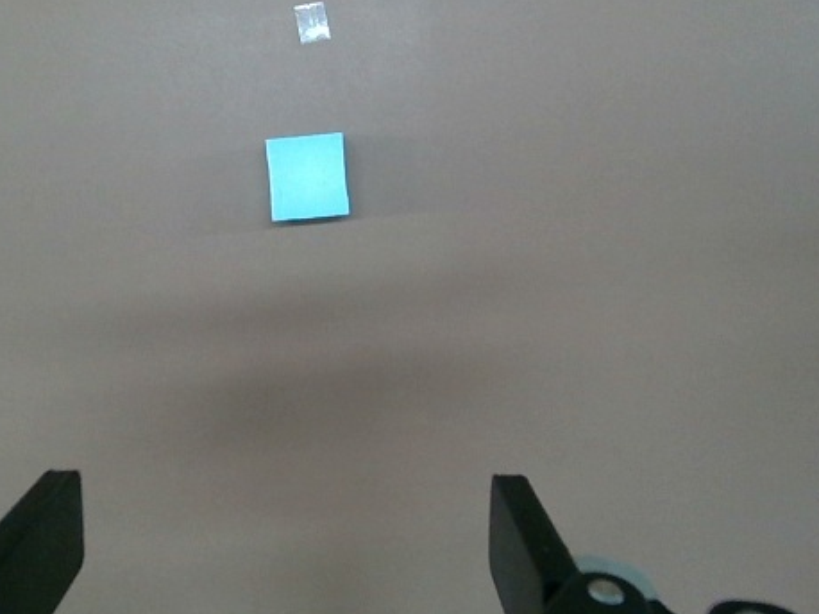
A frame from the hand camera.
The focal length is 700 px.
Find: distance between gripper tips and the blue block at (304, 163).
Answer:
41.2 cm
